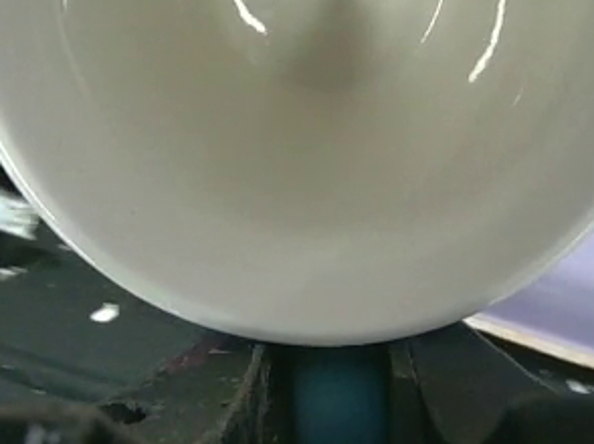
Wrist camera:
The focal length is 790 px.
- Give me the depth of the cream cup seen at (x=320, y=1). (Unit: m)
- 0.13 m
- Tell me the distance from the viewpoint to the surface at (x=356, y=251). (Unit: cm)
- 11 cm
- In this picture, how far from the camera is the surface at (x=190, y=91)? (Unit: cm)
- 12 cm
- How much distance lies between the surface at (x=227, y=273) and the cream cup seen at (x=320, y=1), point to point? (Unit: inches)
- 2 in
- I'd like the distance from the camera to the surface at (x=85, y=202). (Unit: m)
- 0.10 m
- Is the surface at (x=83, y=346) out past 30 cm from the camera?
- no
